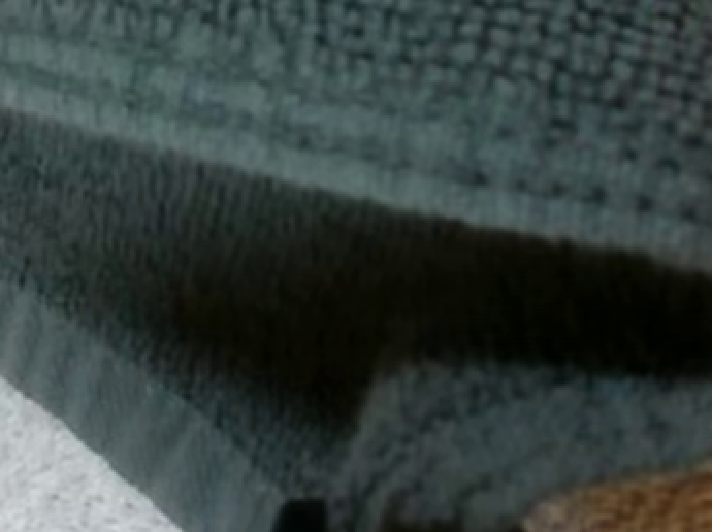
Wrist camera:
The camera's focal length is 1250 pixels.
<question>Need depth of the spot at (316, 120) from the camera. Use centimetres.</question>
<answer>11.7 cm.</answer>
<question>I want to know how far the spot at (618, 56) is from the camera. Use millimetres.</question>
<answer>112 mm.</answer>
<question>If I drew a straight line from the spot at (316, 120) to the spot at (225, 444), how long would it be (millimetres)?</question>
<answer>51 mm.</answer>
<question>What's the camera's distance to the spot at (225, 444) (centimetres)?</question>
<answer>15.2 cm.</answer>
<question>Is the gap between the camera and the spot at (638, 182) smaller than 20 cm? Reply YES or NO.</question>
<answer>YES.</answer>
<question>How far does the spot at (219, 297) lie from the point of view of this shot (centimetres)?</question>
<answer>14.5 cm.</answer>
